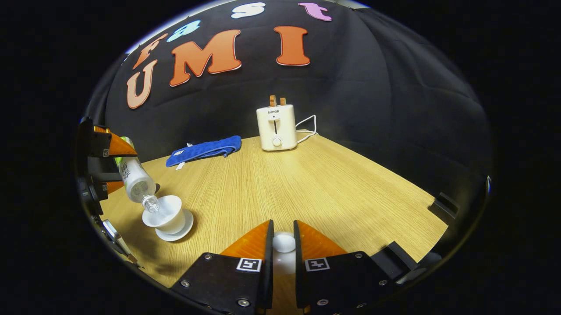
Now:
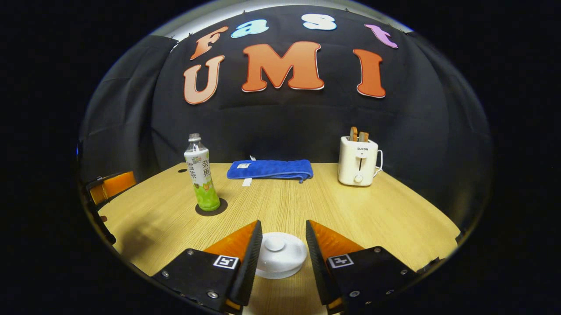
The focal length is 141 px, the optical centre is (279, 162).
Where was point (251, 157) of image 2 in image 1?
[188, 144]
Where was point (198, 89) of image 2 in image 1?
[137, 94]
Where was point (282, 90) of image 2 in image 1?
[203, 77]
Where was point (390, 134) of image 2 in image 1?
[322, 98]
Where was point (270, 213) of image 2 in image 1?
[188, 187]
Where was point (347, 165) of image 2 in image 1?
[263, 131]
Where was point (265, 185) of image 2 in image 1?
[193, 165]
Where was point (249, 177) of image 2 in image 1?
[182, 162]
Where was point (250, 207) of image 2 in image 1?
[174, 186]
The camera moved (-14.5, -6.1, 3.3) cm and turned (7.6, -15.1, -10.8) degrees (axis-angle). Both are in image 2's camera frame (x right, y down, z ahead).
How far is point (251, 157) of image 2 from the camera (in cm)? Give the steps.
Match in image 1: (188, 144)
Lens distortion: too large to triangulate
Depth ≈ 74.1 cm
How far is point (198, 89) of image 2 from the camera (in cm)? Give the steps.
Match in image 1: (137, 94)
Lens distortion: too large to triangulate
Depth ≈ 56.1 cm
